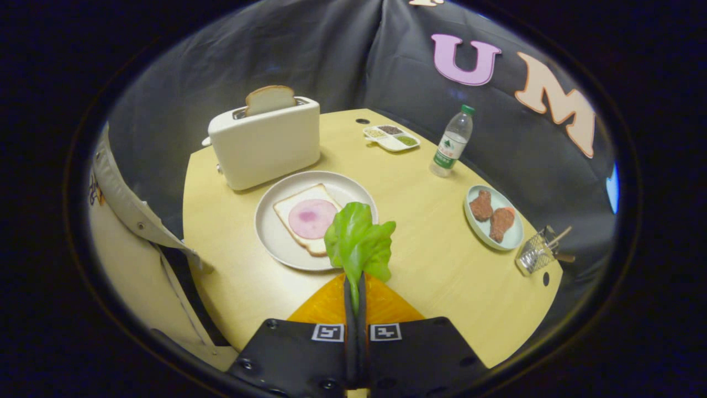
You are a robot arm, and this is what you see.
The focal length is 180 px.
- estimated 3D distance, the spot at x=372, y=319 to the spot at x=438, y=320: 35 mm.
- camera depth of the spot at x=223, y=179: 350 mm.
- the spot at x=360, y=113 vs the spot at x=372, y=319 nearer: The spot at x=372, y=319.
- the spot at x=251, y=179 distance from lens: 318 mm.
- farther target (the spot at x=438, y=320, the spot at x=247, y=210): The spot at x=247, y=210.
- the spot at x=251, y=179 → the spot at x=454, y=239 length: 433 mm.
